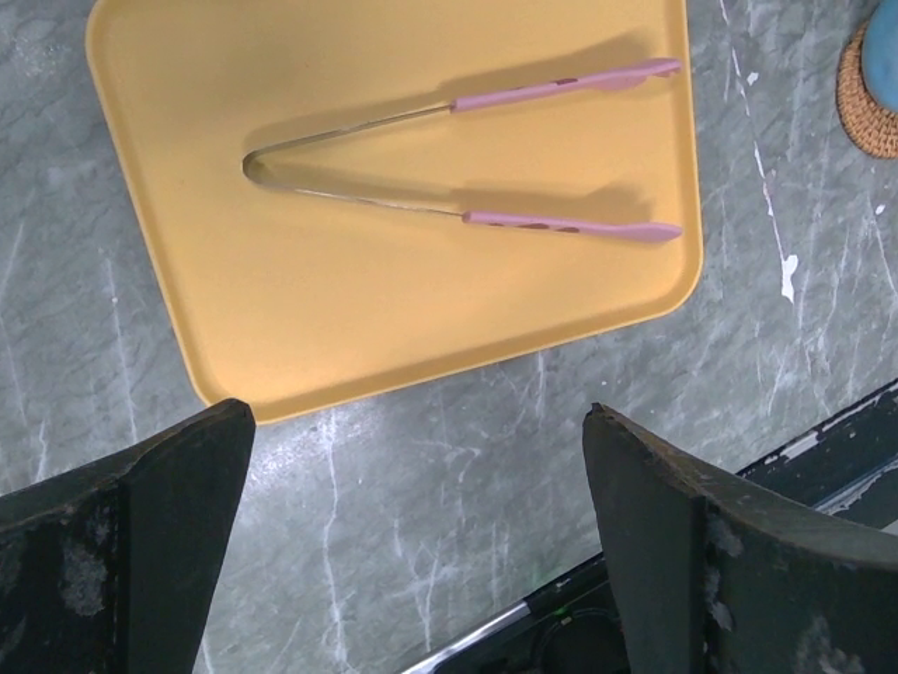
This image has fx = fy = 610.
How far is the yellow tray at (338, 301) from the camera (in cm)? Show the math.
Physical span ≈ 31.7 cm
Edges: (136, 211), (699, 211)
Span in the image = 699 - 136 = 563 px
Distance = focal length × physical span / span in the image = 610 × 31.7 / 563 = 34.3 cm
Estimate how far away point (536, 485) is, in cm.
39.9
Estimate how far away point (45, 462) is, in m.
0.317
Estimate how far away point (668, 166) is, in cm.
36.6
